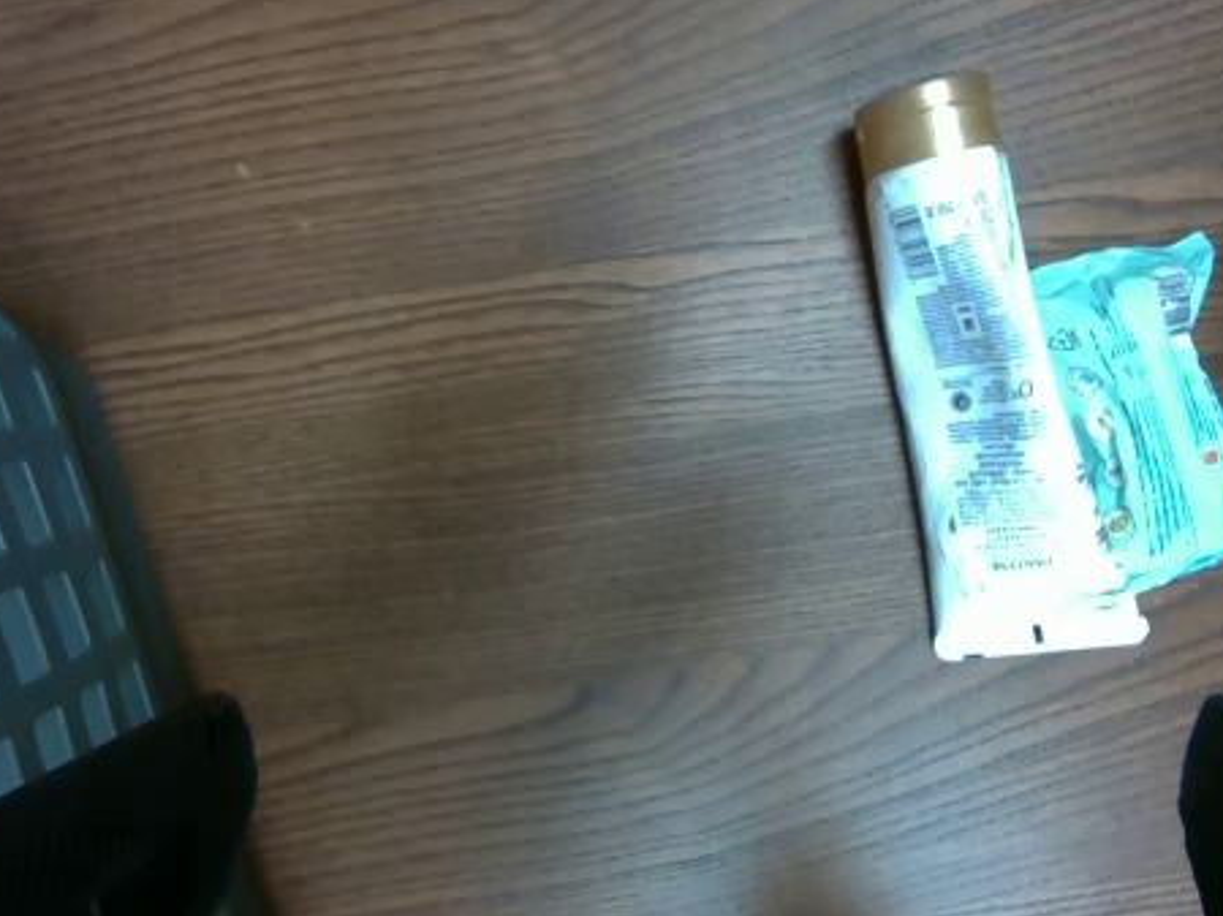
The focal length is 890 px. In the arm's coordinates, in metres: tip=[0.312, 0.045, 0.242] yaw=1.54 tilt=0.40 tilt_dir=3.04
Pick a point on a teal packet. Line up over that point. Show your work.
Teal packet: at (1183, 506)
Going straight down, the gripper lands at: (682, 484)
Error right in the picture ≈ 0.182 m
Error up in the picture ≈ -0.003 m
Picture right, in the arm's axes = (cos(yaw), sin(yaw)) = (cos(1.54), sin(1.54)) = (0.031, 1.000)
Picture up, in the arm's axes = (-sin(yaw), cos(yaw)) = (-1.000, 0.031)
Move = error right * picture right + error up * picture up = 0.182 * (0.031, 1.000) + (-0.003) * (-1.000, 0.031) = (0.009, 0.182) m
Target = tip + move = (0.312, 0.045) + (0.009, 0.182) = (0.321, 0.227) m
Distance to move = sqrt(0.009^2 + 0.182^2) = 0.182 m
Lined up to begin with (within 0.02 m)? 0.182 >= 0.02, so no
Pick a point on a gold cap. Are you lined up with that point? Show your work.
Gold cap: at (925, 120)
Going straight down, the gripper lands at: (682, 484)
Error right in the picture ≈ 0.080 m
Error up in the picture ≈ 0.129 m
Picture right, in the arm's axes = (cos(yaw), sin(yaw)) = (cos(1.54), sin(1.54)) = (0.031, 1.000)
Picture up, in the arm's axes = (-sin(yaw), cos(yaw)) = (-1.000, 0.031)
Move = error right * picture right + error up * picture up = 0.080 * (0.031, 1.000) + 0.129 * (-1.000, 0.031) = (-0.127, 0.084) m
Target = tip + move = (0.312, 0.045) + (-0.127, 0.084) = (0.185, 0.129) m
Distance to move = sqrt((-0.127)^2 + 0.084^2) = 0.152 m
Lined up (within 0.02 m)? 0.152 >= 0.02, so no
